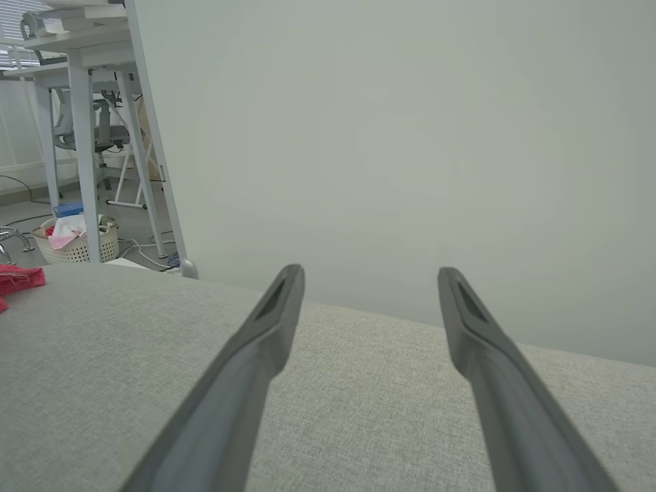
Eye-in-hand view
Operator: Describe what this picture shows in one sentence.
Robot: Two gray gripper fingers reach over a gray fabric-like surface in front of a large pale panel, with tables, a chair and a basket in the room at the left.
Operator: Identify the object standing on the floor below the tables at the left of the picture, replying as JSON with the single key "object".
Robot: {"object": "basket"}
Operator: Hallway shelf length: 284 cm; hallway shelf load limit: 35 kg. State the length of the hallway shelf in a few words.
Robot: 284 cm
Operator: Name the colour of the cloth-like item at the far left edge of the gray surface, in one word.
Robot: Red
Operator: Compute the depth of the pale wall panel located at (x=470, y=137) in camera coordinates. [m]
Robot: 0.431 m
